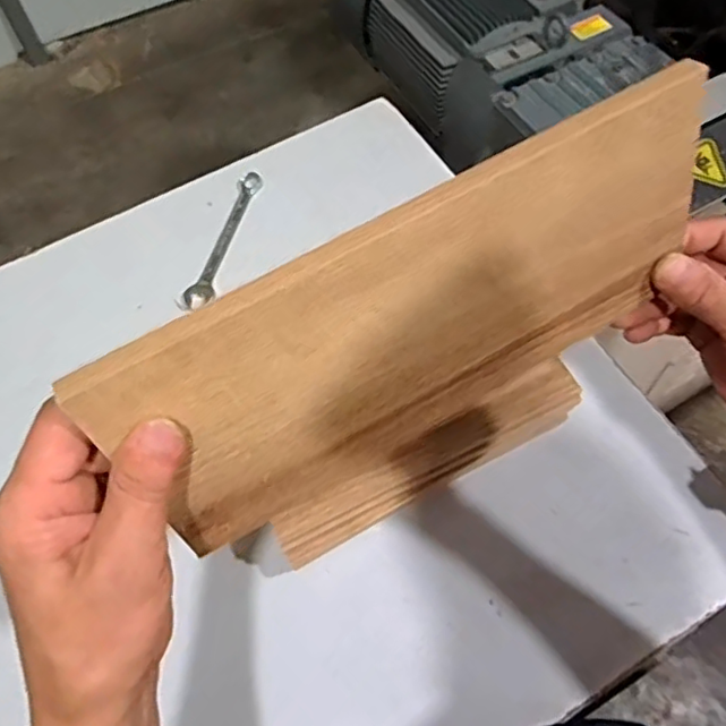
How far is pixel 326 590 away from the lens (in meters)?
0.630

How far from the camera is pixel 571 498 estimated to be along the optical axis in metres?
0.658

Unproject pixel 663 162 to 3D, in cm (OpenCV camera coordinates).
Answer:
(14.3, -9.6, 31.9)

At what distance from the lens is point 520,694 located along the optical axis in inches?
23.21

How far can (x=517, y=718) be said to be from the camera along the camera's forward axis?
58.4 centimetres

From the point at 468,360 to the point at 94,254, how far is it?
59.0cm

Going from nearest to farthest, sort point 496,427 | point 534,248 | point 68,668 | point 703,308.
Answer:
point 68,668 < point 534,248 < point 703,308 < point 496,427

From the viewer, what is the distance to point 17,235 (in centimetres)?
207.5

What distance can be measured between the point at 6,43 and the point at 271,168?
2.159 m

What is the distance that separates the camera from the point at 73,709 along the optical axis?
264 mm

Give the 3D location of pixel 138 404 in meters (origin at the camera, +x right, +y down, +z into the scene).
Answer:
(-0.087, 0.016, 0.265)

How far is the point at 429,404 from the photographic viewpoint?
1.135ft

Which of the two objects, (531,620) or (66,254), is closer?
(531,620)

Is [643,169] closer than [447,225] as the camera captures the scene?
No

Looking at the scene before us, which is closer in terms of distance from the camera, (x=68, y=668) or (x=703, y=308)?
(x=68, y=668)

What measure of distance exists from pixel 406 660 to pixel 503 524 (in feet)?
0.489

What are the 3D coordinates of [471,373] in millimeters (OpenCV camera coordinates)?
(55, 5, 345)

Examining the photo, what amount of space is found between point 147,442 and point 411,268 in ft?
0.418

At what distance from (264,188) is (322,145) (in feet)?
0.353

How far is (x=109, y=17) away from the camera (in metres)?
2.507

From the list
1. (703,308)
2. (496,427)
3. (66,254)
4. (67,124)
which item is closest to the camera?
(703,308)

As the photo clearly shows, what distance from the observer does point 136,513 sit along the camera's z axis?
10.32 inches

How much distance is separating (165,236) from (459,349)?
0.572 m
